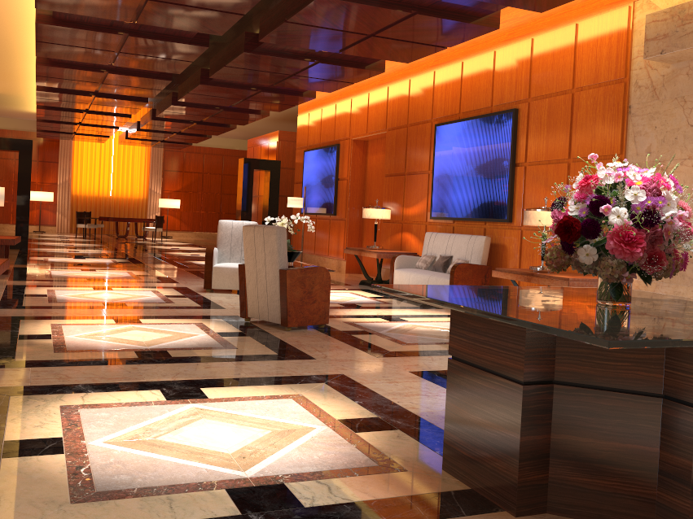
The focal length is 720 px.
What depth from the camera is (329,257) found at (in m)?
14.9

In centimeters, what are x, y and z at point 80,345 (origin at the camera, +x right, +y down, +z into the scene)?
(-201, 65, 546)

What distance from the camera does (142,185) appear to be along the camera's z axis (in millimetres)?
28358

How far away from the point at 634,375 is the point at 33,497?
219 cm

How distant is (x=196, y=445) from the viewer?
3.28 meters

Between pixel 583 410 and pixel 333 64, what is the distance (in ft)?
27.6

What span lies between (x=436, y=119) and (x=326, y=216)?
15.0ft

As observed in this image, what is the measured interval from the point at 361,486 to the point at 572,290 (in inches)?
62.9

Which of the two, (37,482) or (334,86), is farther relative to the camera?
(334,86)

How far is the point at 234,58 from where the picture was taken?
10.2 metres

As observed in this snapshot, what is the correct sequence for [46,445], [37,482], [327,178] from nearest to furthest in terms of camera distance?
[37,482] < [46,445] < [327,178]

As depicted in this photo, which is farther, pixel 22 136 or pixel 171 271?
pixel 22 136

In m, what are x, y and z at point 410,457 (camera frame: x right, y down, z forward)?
(0.29, 0.89, 3.29)

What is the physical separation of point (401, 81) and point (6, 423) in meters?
9.85

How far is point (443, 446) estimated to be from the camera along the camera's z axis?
3.14 m

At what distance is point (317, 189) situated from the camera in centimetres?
1543

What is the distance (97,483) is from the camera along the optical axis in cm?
277

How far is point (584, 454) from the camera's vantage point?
2675mm

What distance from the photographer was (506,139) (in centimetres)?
928

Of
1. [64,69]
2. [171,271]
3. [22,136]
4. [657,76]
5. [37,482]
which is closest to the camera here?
[37,482]

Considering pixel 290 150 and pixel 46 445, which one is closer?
pixel 46 445

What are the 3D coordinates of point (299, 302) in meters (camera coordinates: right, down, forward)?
(-0.44, 0.39, 6.67)

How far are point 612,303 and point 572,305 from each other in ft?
0.66
